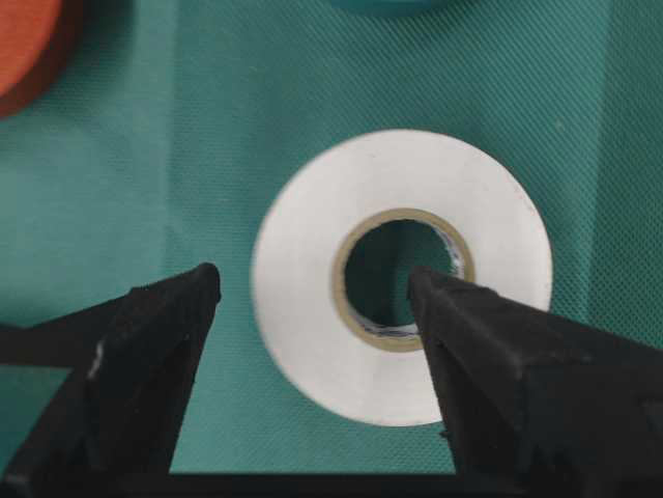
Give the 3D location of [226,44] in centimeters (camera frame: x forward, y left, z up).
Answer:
(18.6, 2.8, 5.9)

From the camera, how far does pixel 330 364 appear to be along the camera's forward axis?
0.173 metres

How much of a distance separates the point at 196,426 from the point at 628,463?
0.139m

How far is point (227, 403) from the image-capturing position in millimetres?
193

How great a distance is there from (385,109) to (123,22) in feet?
0.250

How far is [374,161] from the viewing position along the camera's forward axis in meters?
0.168

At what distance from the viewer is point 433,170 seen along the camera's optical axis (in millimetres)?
168

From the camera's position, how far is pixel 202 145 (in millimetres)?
188

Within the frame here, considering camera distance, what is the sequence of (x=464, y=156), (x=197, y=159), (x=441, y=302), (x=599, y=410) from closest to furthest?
(x=599, y=410) → (x=441, y=302) → (x=464, y=156) → (x=197, y=159)

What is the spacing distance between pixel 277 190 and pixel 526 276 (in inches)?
2.79

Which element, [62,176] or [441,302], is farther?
[62,176]

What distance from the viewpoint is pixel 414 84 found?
18.5 centimetres

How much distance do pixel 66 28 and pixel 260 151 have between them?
0.196 feet

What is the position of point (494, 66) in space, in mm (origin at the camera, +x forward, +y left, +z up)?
(185, -46, 53)

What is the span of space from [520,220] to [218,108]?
87 mm

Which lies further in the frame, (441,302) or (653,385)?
(441,302)

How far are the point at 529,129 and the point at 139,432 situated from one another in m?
0.129

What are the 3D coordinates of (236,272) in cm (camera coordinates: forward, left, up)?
(19.0, 2.6, -0.4)

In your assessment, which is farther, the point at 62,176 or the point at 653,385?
the point at 62,176

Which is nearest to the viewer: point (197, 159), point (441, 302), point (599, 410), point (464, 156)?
point (599, 410)

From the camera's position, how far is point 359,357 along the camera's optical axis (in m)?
0.173

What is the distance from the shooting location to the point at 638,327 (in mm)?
189

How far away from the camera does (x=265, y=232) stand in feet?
0.560
